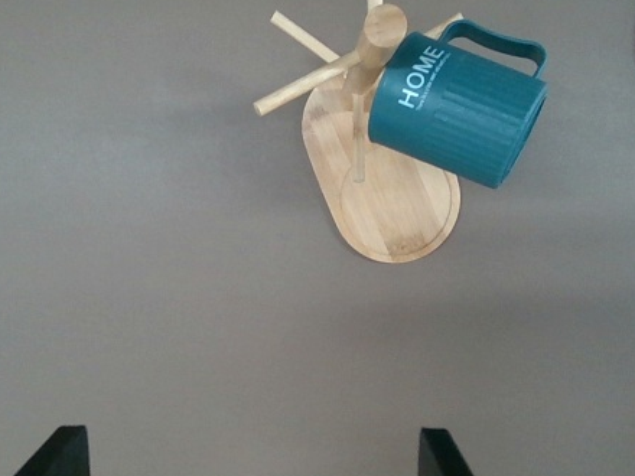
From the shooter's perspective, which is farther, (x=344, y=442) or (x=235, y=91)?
(x=344, y=442)

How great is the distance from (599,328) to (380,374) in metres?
0.250

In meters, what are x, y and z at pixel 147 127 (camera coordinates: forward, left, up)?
(0.606, 0.186, 0.121)

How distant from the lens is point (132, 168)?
610 millimetres

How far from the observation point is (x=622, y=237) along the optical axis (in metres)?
0.628

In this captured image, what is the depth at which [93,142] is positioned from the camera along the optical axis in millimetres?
607

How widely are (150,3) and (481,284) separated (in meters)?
0.473

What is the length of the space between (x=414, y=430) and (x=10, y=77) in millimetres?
603

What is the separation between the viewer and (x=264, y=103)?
0.350 metres

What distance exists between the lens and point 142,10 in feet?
1.950

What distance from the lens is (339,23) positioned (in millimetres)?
601

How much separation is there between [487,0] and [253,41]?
0.250 m

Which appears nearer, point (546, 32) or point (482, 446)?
point (546, 32)

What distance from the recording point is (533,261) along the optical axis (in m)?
0.629

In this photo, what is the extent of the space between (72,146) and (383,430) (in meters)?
0.476

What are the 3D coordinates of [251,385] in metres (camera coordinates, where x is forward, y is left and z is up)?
(0.638, 0.076, -0.170)

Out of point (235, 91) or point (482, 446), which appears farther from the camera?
point (482, 446)

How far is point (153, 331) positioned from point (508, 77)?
1.503 feet

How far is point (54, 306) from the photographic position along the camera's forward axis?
2.047ft

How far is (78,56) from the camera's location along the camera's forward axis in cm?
59.7

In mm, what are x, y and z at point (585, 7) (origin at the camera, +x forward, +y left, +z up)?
(604, -280, 242)
